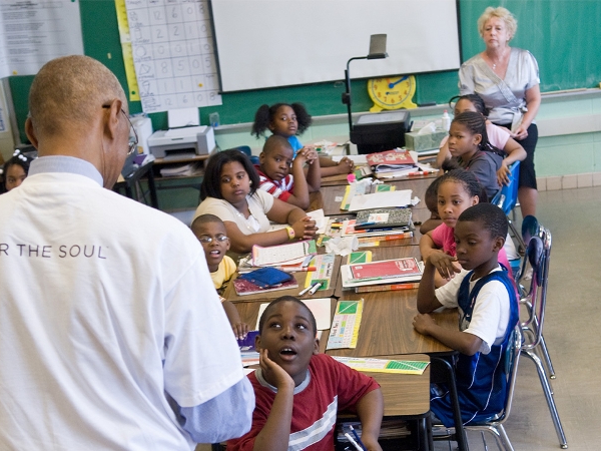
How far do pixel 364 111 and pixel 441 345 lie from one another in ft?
13.7

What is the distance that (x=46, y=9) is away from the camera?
605cm

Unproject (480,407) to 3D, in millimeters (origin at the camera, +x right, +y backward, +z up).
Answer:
(577, -2410, -583)

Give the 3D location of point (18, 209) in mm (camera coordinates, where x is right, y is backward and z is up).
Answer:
(-425, -1113, 23)

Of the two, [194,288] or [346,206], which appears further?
[346,206]

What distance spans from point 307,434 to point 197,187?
175 inches

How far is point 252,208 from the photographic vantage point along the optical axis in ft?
12.0

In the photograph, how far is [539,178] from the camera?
629cm

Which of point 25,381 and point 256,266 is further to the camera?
point 256,266

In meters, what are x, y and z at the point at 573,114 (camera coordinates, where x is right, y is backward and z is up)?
(2.19, -6.05, 0.89)

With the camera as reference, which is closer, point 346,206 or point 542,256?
point 542,256

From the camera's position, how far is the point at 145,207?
3.71 feet

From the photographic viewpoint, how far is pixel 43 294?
109cm

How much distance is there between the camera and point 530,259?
8.92 feet

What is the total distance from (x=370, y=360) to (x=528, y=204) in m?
3.33

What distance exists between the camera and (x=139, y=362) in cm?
110

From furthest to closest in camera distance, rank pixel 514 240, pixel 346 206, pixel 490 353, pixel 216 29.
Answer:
1. pixel 216 29
2. pixel 514 240
3. pixel 346 206
4. pixel 490 353

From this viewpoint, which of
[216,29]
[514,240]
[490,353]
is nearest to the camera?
[490,353]

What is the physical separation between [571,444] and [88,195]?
7.77 ft

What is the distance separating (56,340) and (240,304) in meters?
1.62

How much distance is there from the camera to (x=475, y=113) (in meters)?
3.97

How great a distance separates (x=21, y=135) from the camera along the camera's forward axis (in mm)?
6395

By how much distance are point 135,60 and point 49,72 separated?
17.1 ft
